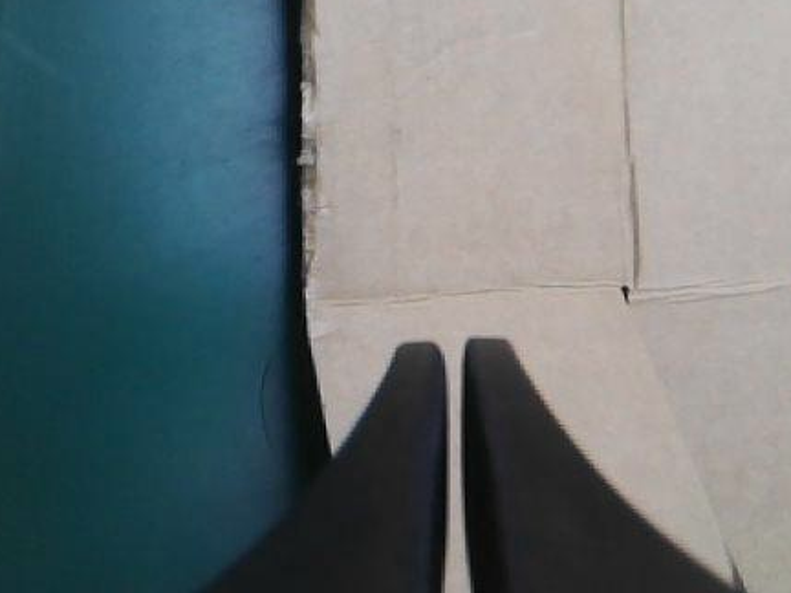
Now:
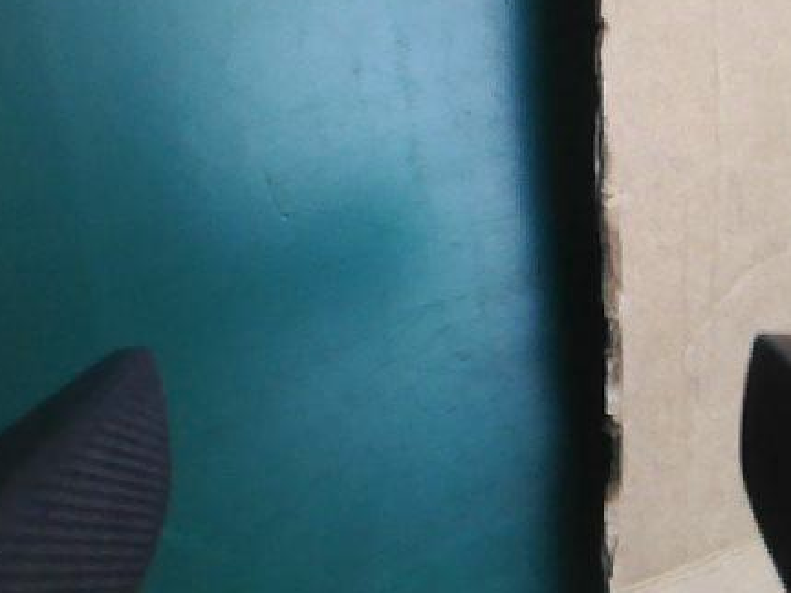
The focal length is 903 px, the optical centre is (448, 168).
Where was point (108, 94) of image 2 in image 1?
out of view
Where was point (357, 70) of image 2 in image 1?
out of view
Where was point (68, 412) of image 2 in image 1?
on the gripper
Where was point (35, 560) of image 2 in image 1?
on the gripper
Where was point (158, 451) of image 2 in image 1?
on the gripper
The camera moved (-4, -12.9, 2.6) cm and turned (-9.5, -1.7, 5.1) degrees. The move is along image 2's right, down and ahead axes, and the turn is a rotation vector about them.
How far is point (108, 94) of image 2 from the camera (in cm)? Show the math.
Same point in image 1: out of view, so can't triangulate
Depth by eye ~ 17.6 cm
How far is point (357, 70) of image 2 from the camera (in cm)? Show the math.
Same point in image 1: out of view, so can't triangulate
Depth by eye ~ 18.7 cm
